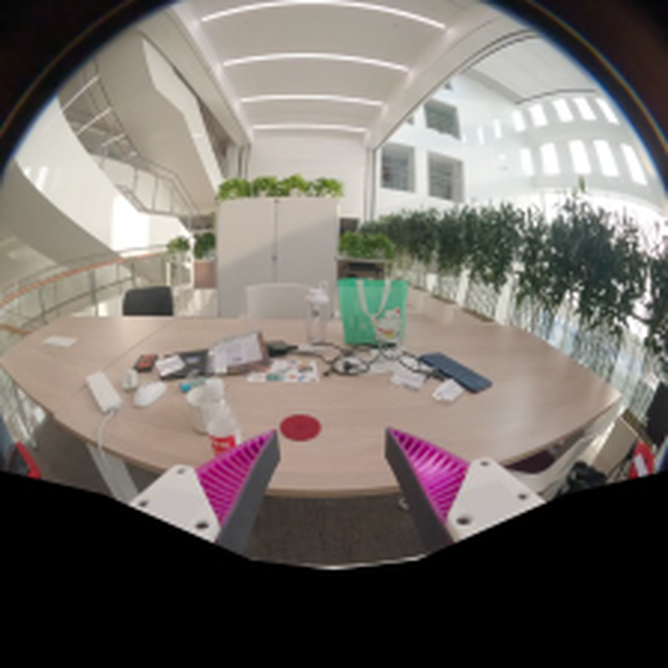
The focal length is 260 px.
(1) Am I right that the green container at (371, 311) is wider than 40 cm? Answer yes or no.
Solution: no
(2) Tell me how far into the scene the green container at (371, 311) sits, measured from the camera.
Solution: ~95.4 cm
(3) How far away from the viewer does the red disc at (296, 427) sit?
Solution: ~52.4 cm
